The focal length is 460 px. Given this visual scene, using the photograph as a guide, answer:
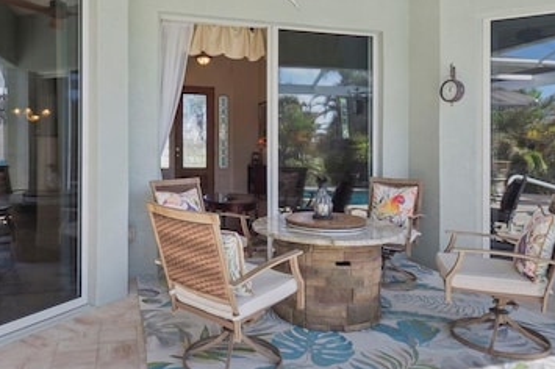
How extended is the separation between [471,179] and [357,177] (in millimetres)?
1147

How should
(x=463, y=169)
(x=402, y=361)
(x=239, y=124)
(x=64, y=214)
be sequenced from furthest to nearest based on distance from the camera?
(x=239, y=124)
(x=463, y=169)
(x=64, y=214)
(x=402, y=361)

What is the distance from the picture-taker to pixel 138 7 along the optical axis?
408 centimetres

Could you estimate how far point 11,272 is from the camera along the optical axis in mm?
2999

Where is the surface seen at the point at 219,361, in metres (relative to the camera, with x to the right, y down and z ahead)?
(-0.34, 1.02, 2.73)

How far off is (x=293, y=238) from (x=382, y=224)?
3.05 ft

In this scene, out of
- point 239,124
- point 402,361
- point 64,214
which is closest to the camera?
point 402,361

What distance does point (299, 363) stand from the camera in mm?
2740

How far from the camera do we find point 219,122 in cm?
848

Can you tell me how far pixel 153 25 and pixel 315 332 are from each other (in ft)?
9.81

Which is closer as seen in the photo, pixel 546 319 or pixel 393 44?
pixel 546 319

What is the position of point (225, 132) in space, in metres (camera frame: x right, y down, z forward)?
(-0.98, -0.99, 8.54)

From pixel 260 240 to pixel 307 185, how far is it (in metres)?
1.07

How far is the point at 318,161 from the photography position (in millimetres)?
5100

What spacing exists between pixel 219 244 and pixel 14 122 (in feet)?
5.85

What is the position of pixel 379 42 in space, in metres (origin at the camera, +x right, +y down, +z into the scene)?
(1.11, -1.58, 5.12)

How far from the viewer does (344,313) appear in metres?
3.20

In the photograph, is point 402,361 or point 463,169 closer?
point 402,361

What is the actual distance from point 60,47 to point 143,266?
6.95ft

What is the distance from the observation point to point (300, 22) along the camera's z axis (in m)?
4.73

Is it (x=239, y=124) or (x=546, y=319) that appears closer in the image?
(x=546, y=319)

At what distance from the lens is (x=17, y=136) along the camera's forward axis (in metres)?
2.97

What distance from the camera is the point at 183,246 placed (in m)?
2.37
